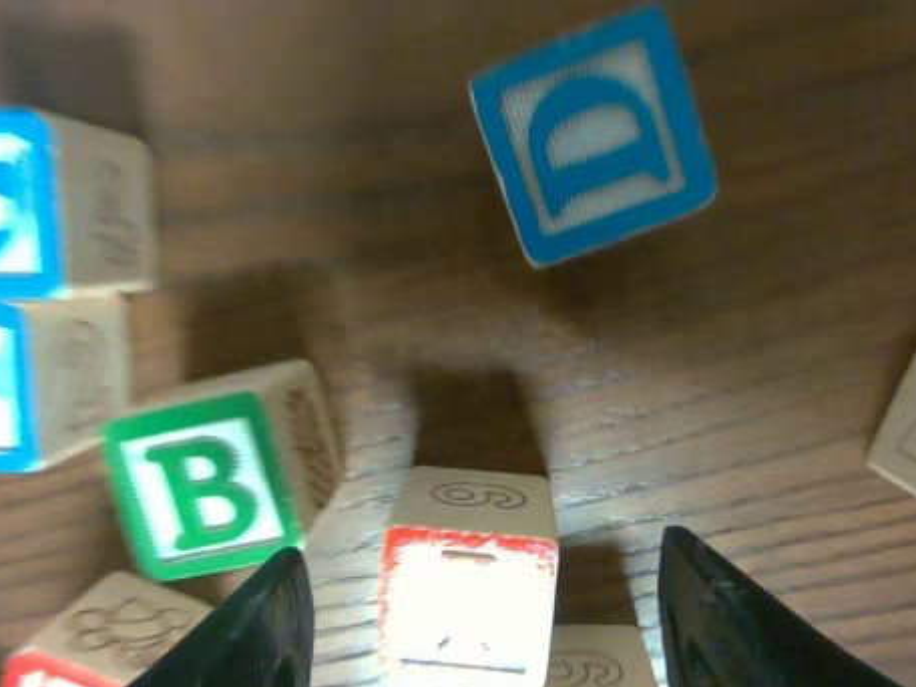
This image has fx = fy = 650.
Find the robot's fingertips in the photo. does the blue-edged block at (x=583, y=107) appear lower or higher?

Higher

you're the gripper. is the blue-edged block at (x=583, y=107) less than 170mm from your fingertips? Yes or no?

Yes

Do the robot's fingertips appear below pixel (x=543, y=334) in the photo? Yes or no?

Yes

